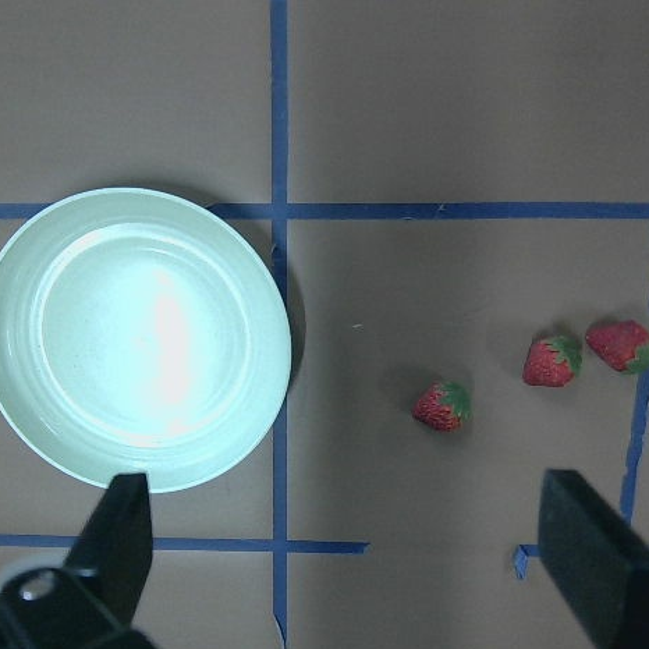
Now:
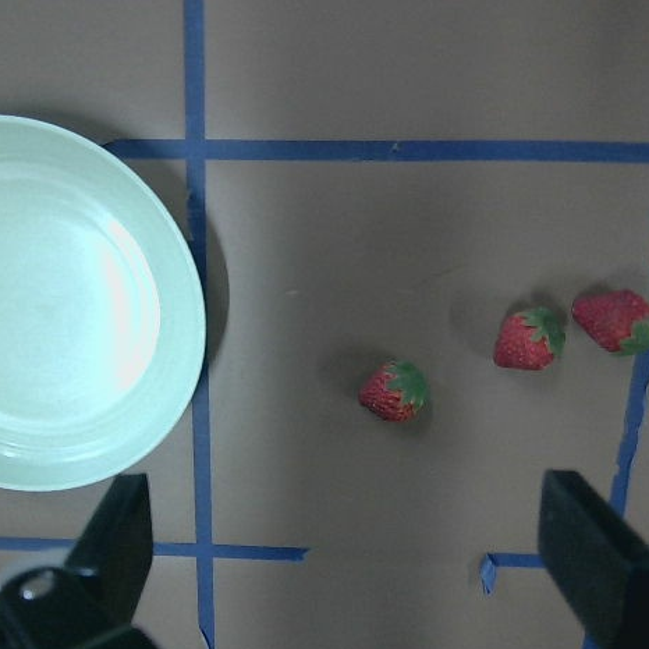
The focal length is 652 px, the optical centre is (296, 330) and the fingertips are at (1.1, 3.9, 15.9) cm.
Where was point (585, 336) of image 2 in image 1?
[597, 358]
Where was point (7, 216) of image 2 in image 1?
[124, 266]
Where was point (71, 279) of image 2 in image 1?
[175, 316]
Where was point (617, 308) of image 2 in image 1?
[623, 335]
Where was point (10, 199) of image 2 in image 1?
[127, 252]
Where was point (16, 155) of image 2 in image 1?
[137, 218]
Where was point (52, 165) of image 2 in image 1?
[165, 225]
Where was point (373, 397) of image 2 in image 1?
[427, 411]
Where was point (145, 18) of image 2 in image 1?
[242, 110]
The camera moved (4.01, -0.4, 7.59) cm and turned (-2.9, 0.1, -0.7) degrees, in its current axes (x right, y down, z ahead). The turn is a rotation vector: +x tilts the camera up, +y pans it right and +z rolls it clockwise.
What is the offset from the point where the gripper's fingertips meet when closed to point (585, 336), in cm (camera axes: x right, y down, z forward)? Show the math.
Same point in image 1: (597, 358)
Lens distortion: small
Without the rotation = (597, 358) rotated by (2.9, -0.1, 0.7) degrees = (595, 329)
Shift in x = 595 - 585 = 10 px
Pixels from centre = 595 - 296 = 299 px
Depth = (focal length * move right - pixels from centre * move ahead) / shift = (652 * 4.01 - 299 * 7.59) / 10 = (2614.52 - 2269.41) / 10 = 345.11 / 10 = 34.5 cm
Right of the camera = (x - centre x) * depth / focal length = (585 - 296) * 34.5 / 652 = 15.3 cm
Down from the camera = (y - centre y) * depth / focal length = (336 - 330) * 34.5 / 652 = 0.3 cm
Offset = (right, down, depth) - fingertips = (15.3, 0.3, 34.5) - (1.1, 3.9, 15.9) = (14.2, -3.6, 18.6) cm
If I closed now, would that point be between the fingertips? no
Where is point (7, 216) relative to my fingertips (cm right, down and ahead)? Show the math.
Same point in image 1: (124, 266)
Lens distortion: small
Without the rotation = (124, 266) rotated by (2.9, -0.1, 0.7) degrees = (123, 230)
Shift in x = 123 - 7 = 116 px
Pixels from centre = 123 - 296 = -173 px
Depth = (focal length * move right - pixels from centre * move ahead) / shift = (652 * 4.01 - (-173) * 7.59) / 116 = (2614.52 - (-1313.07)) / 116 = 3927.59 / 116 = 33.9 cm
Right of the camera = (x - centre x) * depth / focal length = (7 - 296) * 33.9 / 652 = -15.0 cm
Down from the camera = (y - centre y) * depth / focal length = (216 - 330) * 33.9 / 652 = -5.9 cm
Offset = (right, down, depth) - fingertips = (-15.0, -5.9, 33.9) - (1.1, 3.9, 15.9) = (-16.1, -9.8, 18.0) cm
If I closed now, would that point be between the fingertips? no
